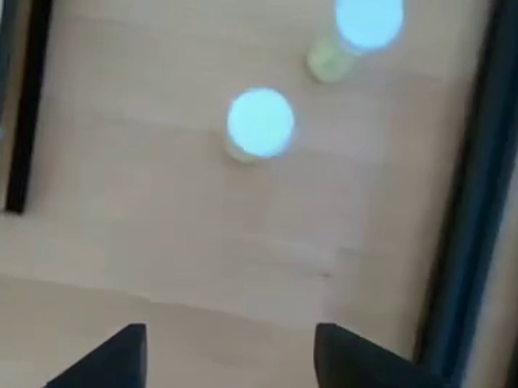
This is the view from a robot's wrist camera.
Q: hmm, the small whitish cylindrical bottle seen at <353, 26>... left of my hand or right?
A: Right.
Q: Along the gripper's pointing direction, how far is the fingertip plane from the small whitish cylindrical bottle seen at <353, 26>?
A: 10.7 centimetres.
